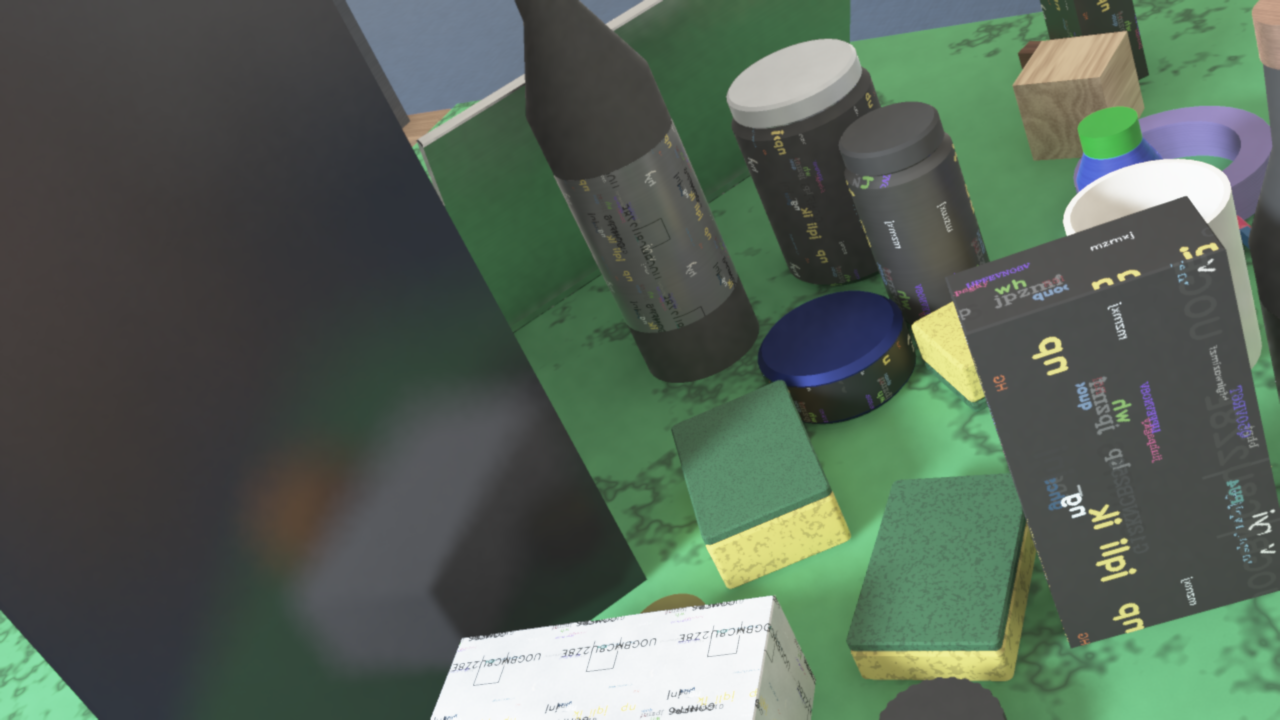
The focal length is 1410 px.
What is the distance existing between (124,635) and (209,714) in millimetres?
59

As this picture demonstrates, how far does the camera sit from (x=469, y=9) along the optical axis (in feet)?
14.155

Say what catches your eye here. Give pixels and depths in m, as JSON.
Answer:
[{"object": "box", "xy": [1128, 419], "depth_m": 0.526}]

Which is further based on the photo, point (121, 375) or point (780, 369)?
point (780, 369)

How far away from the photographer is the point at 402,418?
2.099 feet

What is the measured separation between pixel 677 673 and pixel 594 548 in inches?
5.28

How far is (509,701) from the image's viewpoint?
0.616m

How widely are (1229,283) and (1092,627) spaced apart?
166 millimetres

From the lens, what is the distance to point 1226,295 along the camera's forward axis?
497mm

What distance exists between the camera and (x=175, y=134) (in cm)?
55.4

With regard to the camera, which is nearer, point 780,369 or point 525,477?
point 525,477

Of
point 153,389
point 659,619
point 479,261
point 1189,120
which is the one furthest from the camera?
point 479,261

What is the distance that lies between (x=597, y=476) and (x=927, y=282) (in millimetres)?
220

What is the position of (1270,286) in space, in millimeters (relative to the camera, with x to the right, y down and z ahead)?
(235, -27, 525)

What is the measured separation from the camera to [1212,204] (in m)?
0.680

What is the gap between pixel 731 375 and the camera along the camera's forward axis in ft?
2.810

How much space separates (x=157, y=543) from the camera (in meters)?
0.606

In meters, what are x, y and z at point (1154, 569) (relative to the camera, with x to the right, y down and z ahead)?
(0.207, 0.084, 0.567)
